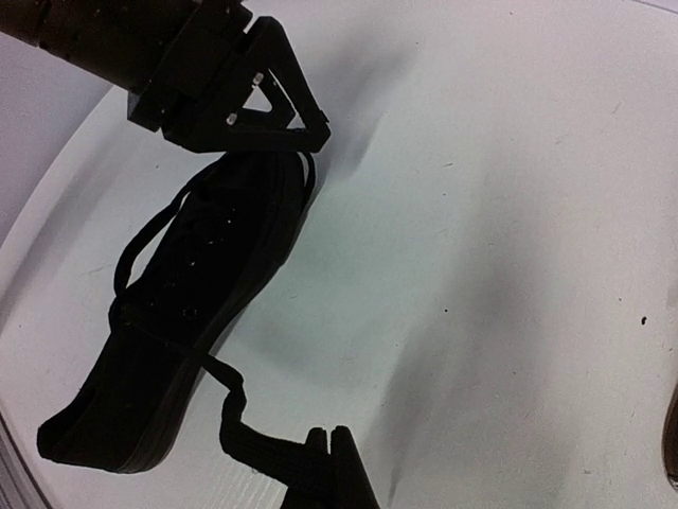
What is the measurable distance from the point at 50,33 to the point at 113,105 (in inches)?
19.01

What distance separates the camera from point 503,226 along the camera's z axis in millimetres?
195

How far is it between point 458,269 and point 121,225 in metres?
0.301

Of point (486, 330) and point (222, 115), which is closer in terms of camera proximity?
point (222, 115)

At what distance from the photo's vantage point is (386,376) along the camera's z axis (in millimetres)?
178

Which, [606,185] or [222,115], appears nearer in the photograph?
[222,115]

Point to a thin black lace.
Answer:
(227, 409)

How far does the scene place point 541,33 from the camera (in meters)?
0.264

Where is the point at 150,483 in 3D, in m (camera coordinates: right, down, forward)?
(-0.117, 0.147, 0.185)

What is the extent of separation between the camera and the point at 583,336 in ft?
0.499

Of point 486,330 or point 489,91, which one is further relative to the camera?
point 489,91

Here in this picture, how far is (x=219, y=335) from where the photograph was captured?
0.711 feet

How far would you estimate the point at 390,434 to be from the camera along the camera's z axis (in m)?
0.163

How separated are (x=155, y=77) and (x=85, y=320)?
0.808 feet

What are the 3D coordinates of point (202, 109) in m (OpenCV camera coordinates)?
(-0.053, -0.060, 0.138)

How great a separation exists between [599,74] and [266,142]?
0.276 m

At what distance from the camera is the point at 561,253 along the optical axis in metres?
0.175

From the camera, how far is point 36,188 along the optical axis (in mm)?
469
